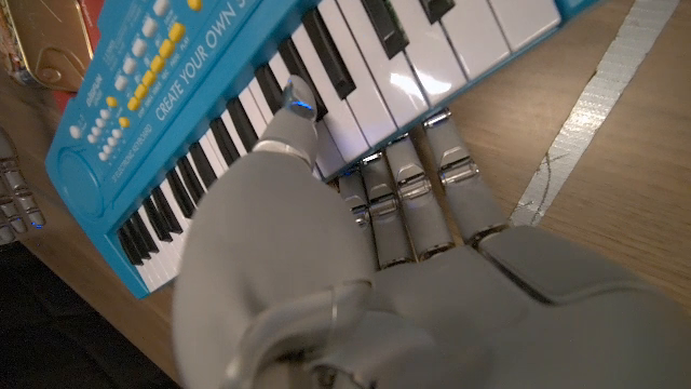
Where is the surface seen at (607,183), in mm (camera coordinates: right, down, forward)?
(175, -14, 161)

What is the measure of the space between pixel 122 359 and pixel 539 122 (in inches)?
34.70

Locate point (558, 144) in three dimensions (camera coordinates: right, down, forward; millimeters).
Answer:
(147, -40, 166)

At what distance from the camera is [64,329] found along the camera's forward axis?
1.950 feet

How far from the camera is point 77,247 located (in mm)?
574

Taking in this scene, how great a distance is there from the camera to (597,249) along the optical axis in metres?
0.172

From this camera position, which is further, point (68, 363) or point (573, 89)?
point (68, 363)

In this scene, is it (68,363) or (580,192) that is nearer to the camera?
(580,192)

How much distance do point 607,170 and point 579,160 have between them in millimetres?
17

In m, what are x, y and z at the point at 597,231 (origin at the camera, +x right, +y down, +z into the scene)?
(0.178, 0.016, 0.170)

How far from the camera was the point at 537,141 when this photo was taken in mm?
170

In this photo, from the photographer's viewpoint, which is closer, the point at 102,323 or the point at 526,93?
the point at 526,93

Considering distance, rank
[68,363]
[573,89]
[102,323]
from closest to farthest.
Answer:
[573,89], [68,363], [102,323]

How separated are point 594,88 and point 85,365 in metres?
0.944

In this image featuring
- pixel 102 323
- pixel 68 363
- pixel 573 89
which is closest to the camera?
pixel 573 89

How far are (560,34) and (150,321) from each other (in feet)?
2.430

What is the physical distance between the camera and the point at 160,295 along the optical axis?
1.526ft

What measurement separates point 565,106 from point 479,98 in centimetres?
5.2

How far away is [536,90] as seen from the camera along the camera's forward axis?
0.536ft

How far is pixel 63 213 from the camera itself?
21.75 inches

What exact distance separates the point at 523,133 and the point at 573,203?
2.30 inches

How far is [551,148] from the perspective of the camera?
168mm

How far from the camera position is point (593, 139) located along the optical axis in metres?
0.158
